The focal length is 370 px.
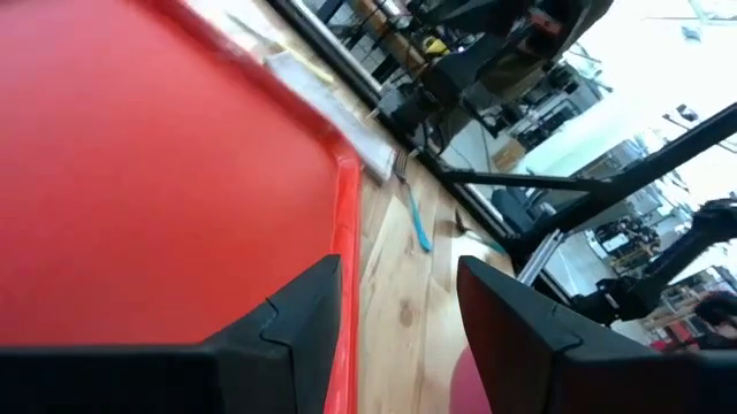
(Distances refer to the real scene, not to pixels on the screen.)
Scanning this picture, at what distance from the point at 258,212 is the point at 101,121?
13.3 cm

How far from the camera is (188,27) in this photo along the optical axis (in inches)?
16.54

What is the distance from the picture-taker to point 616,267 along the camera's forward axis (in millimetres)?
4608

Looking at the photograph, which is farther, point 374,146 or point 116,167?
point 374,146

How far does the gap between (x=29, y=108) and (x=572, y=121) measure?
549.6 centimetres

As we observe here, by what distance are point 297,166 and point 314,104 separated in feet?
0.49

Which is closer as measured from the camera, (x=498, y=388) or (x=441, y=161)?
(x=498, y=388)

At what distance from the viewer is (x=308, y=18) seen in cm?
72.9

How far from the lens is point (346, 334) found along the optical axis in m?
0.29

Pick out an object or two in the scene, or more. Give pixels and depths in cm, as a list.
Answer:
- tray (344, 230): 39.3 cm

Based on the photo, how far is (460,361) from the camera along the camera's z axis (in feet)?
1.13

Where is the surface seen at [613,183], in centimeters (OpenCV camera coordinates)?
(45.0, -5.0, 68.7)

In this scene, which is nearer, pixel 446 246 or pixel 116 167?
pixel 116 167

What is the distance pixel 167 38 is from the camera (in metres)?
0.39

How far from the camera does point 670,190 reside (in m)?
4.41

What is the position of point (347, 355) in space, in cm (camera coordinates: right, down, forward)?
(-1.8, 10.9, 27.9)

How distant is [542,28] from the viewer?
373mm

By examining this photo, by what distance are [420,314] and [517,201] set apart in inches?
100.15
